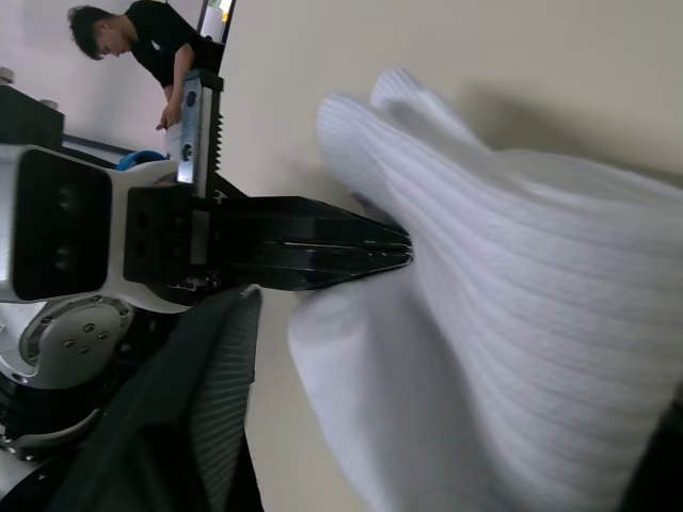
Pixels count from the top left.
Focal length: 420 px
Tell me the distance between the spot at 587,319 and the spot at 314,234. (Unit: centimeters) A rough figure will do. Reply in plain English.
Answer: The vector from the spot at 587,319 to the spot at 314,234 has a length of 8 cm.
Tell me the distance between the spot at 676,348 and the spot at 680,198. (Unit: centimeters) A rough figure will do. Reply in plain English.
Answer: The vector from the spot at 676,348 to the spot at 680,198 has a length of 3 cm.
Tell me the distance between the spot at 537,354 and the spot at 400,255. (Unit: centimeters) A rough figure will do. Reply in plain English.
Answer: The vector from the spot at 537,354 to the spot at 400,255 has a length of 5 cm.
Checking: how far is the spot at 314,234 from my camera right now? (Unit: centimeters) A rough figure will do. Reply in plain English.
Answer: Measured from the camera, the spot at 314,234 is 13 cm away.
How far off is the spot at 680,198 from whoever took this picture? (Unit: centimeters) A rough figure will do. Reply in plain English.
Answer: Measured from the camera, the spot at 680,198 is 7 cm away.
